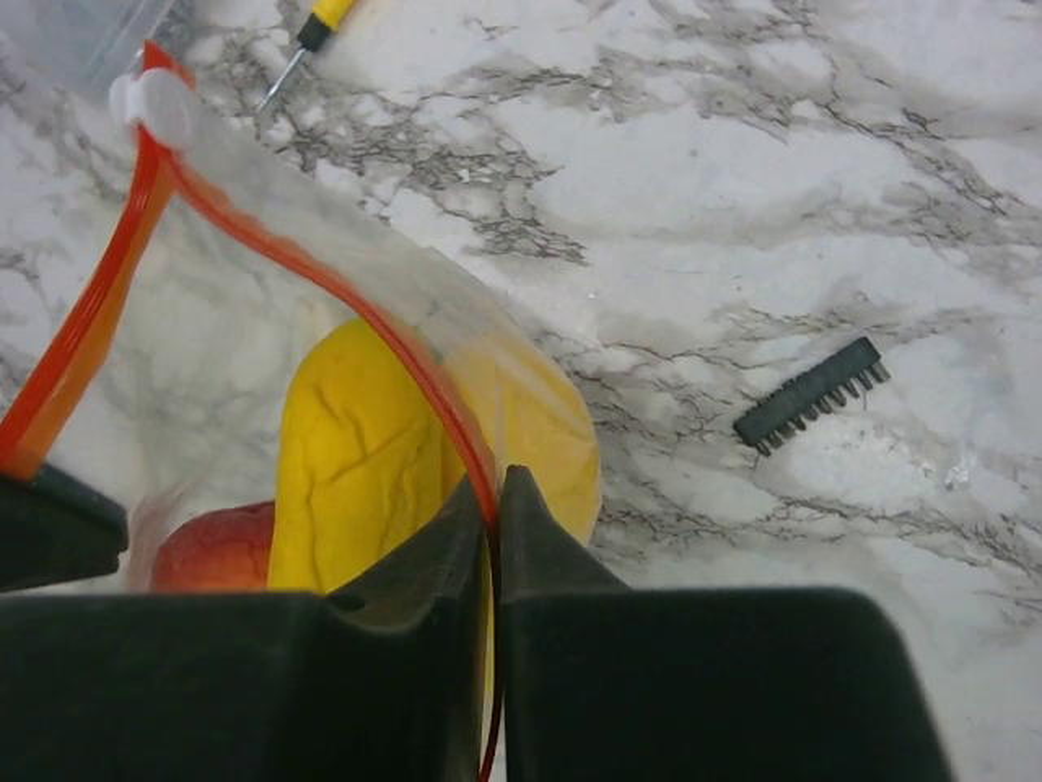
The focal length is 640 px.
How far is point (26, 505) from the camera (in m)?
0.14
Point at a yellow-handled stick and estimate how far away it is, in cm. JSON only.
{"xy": [313, 39], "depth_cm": 39.0}
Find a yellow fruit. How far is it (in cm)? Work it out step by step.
Location: (360, 455)
Opposite edges: (281, 451), (439, 465)
Span in the image = sqrt((439 - 281)**2 + (465 - 451)**2) = 159 px
Real span ~ 4.4 cm
Depth = focal length * real span / span in the image = 640 * 4.4 / 159 = 17.7 cm
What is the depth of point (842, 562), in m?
0.32
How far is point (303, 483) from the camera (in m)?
0.17
